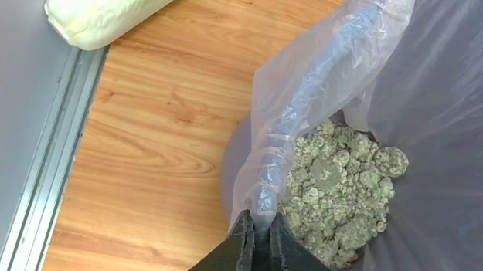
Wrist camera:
Question: When the bag at (304, 92) is the comparison point, does the pale green vegetable at (98, 14) sit farther from the camera or closer to it?
Answer: farther

Question: To avoid a collision with the pale green vegetable at (98, 14), should the gripper sidestep left or right?
Answer: right

Question: relative to the bag at (304, 92), is the pale green vegetable at (98, 14) left or right in the picture?
Answer: left

Question: In the photo, compared with the bag at (304, 92), is the pale green vegetable at (98, 14) down or up?
Answer: up

